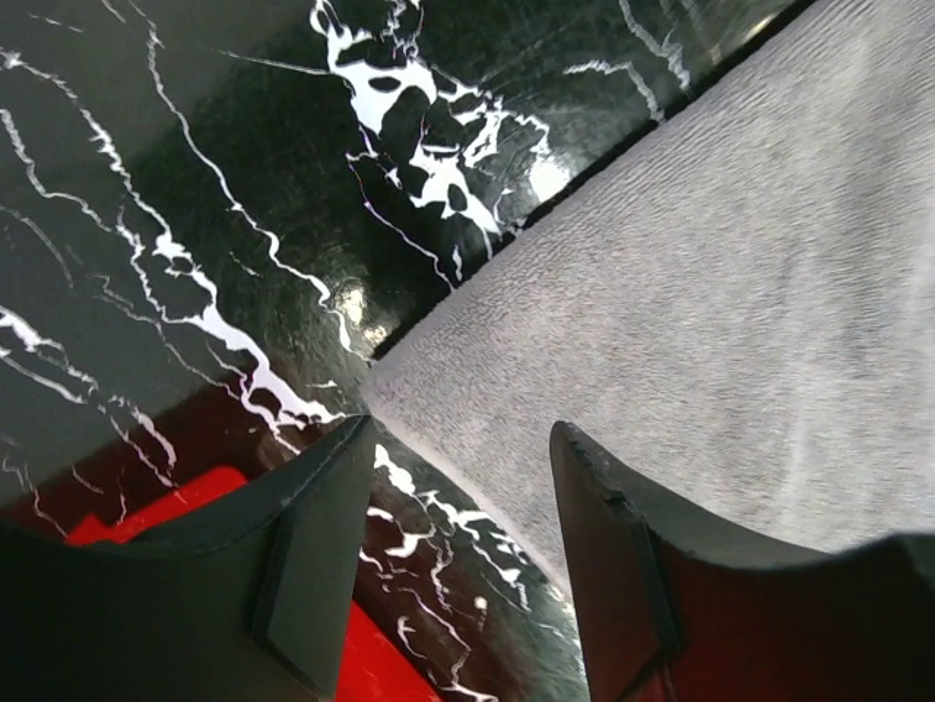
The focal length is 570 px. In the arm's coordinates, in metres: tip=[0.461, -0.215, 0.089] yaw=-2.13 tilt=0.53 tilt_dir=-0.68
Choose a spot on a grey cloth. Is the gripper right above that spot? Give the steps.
Grey cloth: pixel (722, 307)
Where the gripper would land: (452, 361)
Gap right in the image ≈ 0.098 m
Gap up in the image ≈ 0.018 m
Image right, in the arm's axes = (cos(yaw), sin(yaw)) = (cos(-2.13), sin(-2.13)) = (-0.531, -0.848)
Image up, in the arm's axes = (-sin(yaw), cos(yaw)) = (0.848, -0.531)
Move = gap right × image right + gap up × image up = 0.098 × (-0.531, -0.848) + 0.018 × (0.848, -0.531) = (-0.037, -0.093) m
New position = tip + move = (0.461, -0.215) + (-0.037, -0.093) = (0.424, -0.308) m
Length of the move = √((-0.037)² + (-0.093)²) = 0.100 m
Lined up (within 0.02 m)? 0.100 ≥ 0.02, so no
